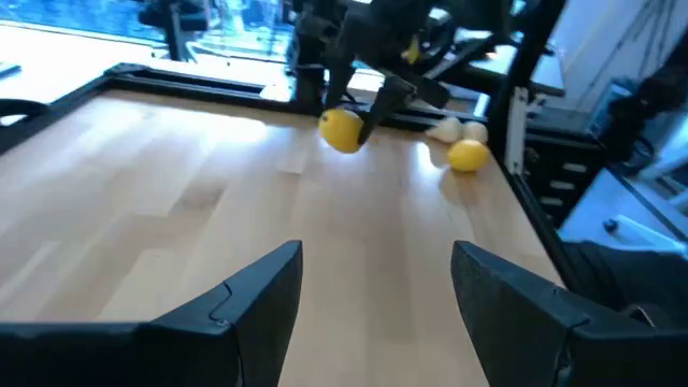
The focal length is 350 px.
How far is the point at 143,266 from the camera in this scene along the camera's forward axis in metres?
0.344

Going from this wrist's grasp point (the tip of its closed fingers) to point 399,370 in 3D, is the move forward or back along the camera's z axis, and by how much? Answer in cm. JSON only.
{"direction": "forward", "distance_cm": 18.7}

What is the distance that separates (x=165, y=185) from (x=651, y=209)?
258.0 cm

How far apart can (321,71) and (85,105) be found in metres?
0.397

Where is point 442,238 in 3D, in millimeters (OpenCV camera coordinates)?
(119, 51, 436)

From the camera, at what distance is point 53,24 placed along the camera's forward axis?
2.934 meters

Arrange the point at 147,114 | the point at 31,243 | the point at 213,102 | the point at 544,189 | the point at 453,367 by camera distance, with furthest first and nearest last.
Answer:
1. the point at 544,189
2. the point at 213,102
3. the point at 147,114
4. the point at 31,243
5. the point at 453,367

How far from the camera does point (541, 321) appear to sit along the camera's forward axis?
64 millimetres

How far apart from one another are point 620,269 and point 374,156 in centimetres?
38.6

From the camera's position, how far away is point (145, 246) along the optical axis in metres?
0.363

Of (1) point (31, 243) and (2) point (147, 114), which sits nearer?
(1) point (31, 243)

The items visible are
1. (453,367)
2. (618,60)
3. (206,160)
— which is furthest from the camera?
(618,60)

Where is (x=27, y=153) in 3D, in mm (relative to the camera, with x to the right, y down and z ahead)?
(-422, -58, 455)

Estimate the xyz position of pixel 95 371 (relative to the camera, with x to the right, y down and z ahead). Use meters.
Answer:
(-0.027, 0.019, 0.037)

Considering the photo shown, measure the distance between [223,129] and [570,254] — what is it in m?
0.540

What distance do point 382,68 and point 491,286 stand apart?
33.3 centimetres

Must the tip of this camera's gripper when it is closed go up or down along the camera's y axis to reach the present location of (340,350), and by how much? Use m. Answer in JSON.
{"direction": "down", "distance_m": 0.115}

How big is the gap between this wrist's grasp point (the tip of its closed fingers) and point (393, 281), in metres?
0.274

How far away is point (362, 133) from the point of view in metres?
0.405

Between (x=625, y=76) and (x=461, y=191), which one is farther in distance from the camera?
(x=625, y=76)

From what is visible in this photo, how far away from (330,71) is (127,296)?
304 millimetres

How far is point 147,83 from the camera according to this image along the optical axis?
2.079ft

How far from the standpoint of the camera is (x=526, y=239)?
0.457 metres

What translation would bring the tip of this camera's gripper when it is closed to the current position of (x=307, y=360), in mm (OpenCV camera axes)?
(-43, 119, 183)

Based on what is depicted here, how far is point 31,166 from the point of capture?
1.435 feet

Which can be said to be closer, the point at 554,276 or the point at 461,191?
the point at 554,276

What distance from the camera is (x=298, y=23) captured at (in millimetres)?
542
